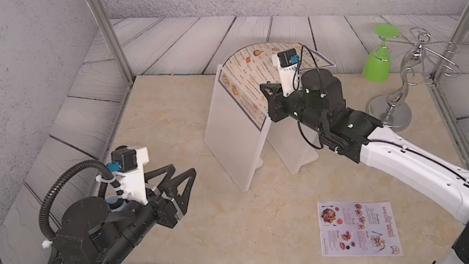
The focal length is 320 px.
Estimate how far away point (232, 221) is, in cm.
88.5
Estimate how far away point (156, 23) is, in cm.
109.9
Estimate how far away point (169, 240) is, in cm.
85.3
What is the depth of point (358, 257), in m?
0.827
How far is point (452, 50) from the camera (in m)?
1.140
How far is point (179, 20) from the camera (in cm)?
109.1
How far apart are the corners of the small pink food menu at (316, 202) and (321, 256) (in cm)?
13.8
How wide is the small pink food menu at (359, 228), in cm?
14.3
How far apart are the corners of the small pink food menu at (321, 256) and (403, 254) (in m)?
0.208
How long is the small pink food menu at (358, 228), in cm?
21.3
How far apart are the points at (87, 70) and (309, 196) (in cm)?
76.4
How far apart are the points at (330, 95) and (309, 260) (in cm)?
49.5
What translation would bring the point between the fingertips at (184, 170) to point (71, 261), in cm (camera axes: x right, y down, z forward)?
-10.0, 7.8, -18.9
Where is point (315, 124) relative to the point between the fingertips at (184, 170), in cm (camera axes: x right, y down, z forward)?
24.7, -8.5, -0.2
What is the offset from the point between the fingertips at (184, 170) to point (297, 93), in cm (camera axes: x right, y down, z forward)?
21.7, -14.5, 5.1
